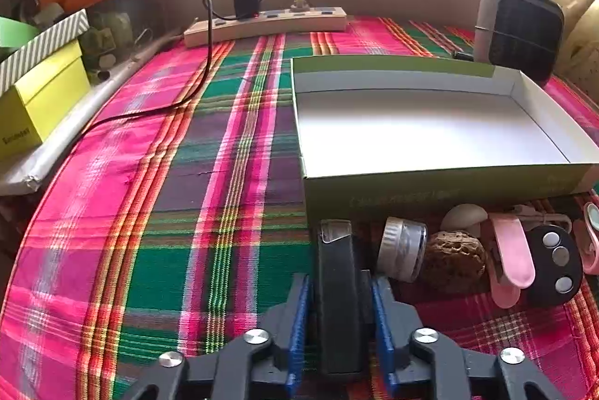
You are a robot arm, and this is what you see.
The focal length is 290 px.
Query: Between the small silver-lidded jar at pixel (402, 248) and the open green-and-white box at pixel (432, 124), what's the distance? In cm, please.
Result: about 14 centimeters
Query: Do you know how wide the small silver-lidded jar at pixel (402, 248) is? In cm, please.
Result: about 2 centimeters
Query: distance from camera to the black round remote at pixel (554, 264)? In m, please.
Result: about 0.12 meters
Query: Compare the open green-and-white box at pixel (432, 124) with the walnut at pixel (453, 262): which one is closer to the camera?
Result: the walnut
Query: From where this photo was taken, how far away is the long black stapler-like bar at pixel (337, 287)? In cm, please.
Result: about 10 centimeters
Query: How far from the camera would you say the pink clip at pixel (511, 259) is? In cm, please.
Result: about 11 centimeters
